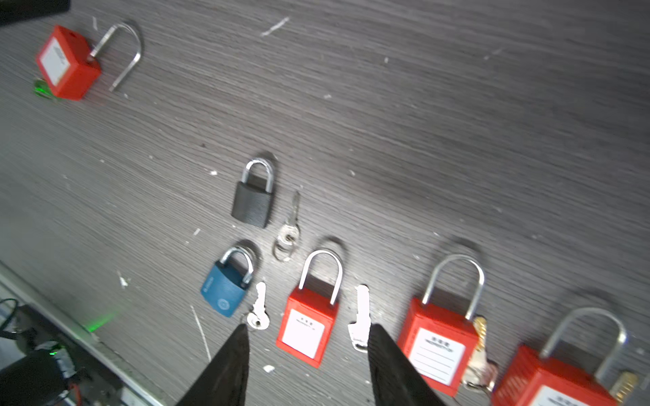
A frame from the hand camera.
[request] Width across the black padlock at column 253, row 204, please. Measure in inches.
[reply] 1.2in
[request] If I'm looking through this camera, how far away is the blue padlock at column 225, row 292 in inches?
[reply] 7.8in
